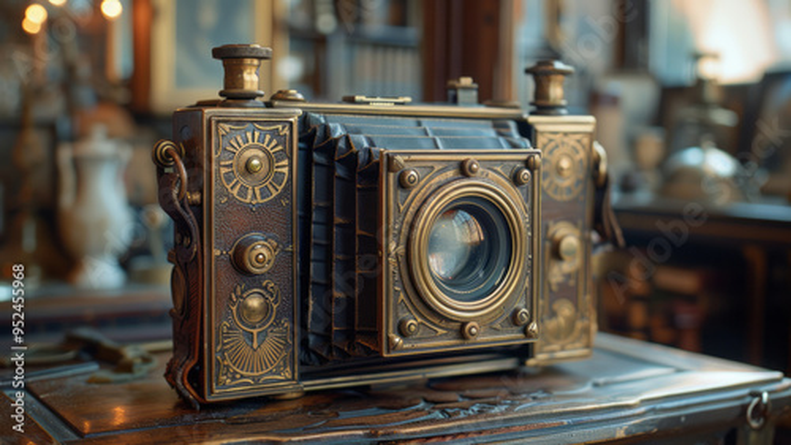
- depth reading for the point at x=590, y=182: 68.4 centimetres.
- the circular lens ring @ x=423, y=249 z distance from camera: 60.6 centimetres.
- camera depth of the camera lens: 63.2 centimetres.
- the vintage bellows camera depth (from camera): 60.8 centimetres.
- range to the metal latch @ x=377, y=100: 64.3 centimetres.
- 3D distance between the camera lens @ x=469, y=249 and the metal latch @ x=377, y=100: 7.9 centimetres.
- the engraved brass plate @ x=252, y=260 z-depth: 59.8 centimetres.
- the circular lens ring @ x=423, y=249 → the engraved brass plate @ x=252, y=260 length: 7.2 centimetres.
